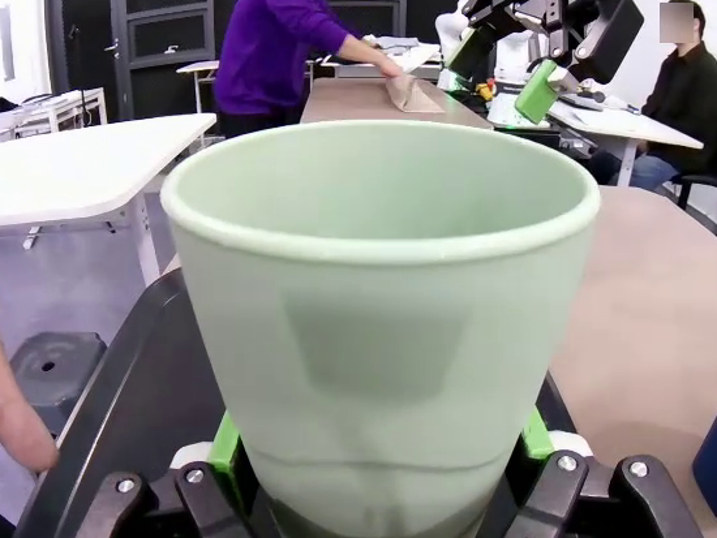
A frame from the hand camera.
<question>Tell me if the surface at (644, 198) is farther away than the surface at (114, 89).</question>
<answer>nope</answer>
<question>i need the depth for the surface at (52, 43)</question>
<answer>365 cm</answer>
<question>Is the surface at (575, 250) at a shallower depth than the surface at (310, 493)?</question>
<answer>yep</answer>
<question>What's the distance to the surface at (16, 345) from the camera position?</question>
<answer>157 cm</answer>
